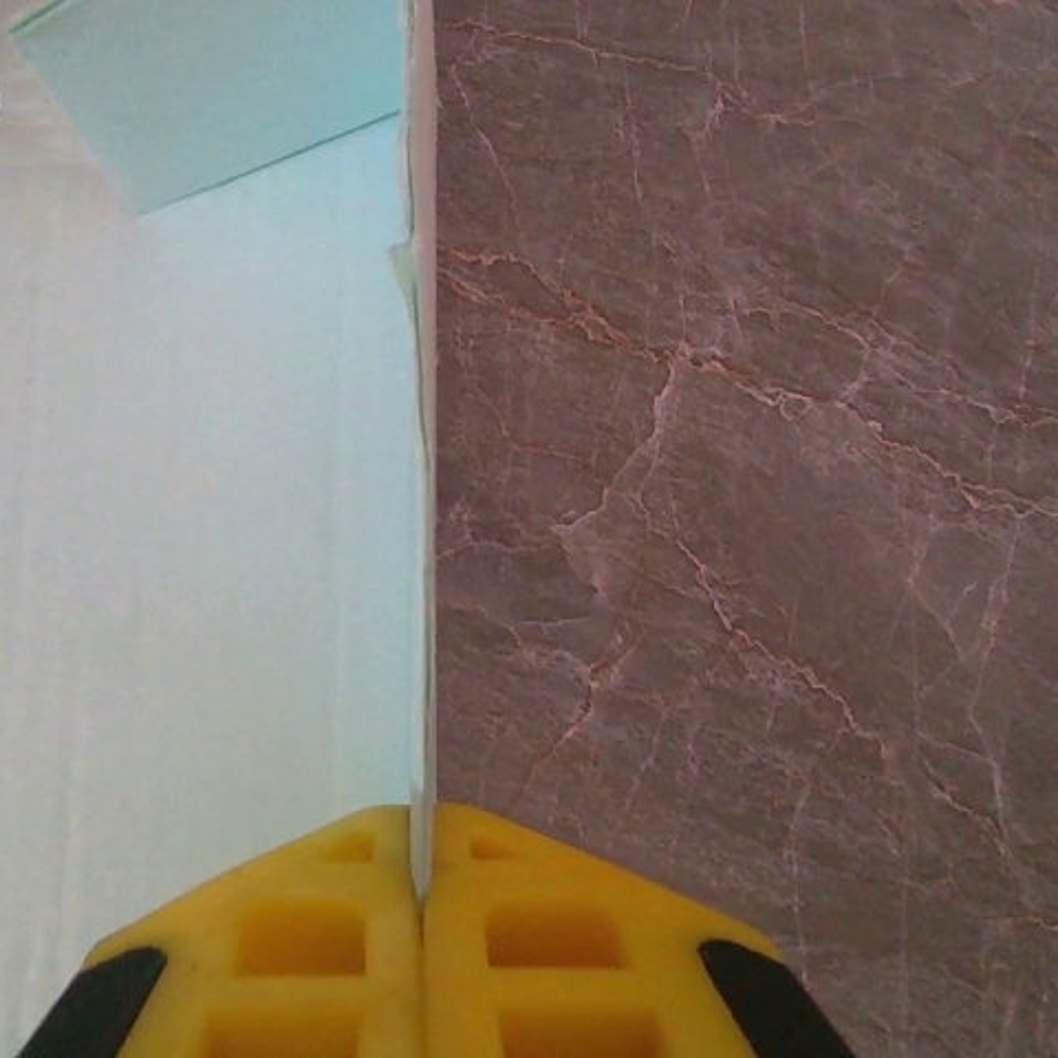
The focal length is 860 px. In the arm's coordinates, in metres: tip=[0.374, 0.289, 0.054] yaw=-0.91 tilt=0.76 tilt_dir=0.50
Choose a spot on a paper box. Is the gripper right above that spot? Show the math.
Paper box: at (69, 463)
Where the gripper would land: (392, 830)
Gap right in the image ≈ -0.049 m
Gap up in the image ≈ 0.052 m
Image right, in the arm's axes = (cos(yaw), sin(yaw)) = (cos(-0.91), sin(-0.91)) = (0.614, -0.790)
Image up, in the arm's axes = (-sin(yaw), cos(yaw)) = (0.790, 0.614)
Move = gap right · image right + gap up · image up = -0.049 · (0.614, -0.790) + 0.052 · (0.790, 0.614) = (0.011, 0.071) m
New position = tip + move = (0.374, 0.289) + (0.011, 0.071) = (0.385, 0.360) m
Distance to move = √(0.011² + 0.071²) = 0.072 m
Lined up (within 0.02 m)? 0.072 ≥ 0.02, so no
